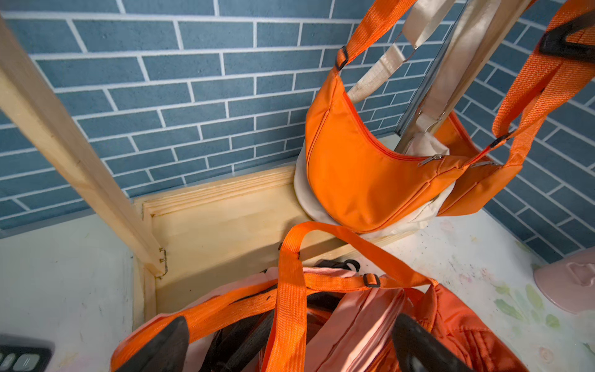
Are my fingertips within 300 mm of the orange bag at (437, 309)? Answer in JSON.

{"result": true}

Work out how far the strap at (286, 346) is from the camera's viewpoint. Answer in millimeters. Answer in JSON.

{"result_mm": 207}

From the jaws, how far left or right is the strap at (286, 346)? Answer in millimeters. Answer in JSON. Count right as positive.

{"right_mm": -5}

